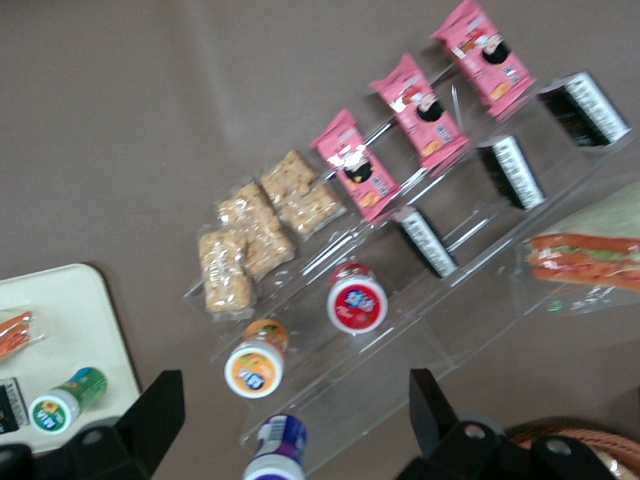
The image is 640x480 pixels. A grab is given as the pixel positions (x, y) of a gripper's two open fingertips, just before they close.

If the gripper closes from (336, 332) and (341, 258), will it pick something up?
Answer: Yes

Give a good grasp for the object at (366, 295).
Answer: [[319, 303], [394, 290]]

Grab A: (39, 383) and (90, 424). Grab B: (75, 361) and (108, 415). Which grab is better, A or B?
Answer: A

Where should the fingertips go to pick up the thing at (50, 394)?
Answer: [[46, 381], [85, 421]]

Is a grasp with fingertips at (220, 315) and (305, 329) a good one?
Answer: No

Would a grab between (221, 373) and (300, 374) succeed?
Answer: Yes

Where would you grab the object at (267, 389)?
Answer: [[225, 345], [293, 372]]

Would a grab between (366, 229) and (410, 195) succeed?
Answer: No

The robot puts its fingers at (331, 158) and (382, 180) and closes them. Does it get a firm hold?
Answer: No

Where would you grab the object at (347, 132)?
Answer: [[333, 184], [378, 151]]

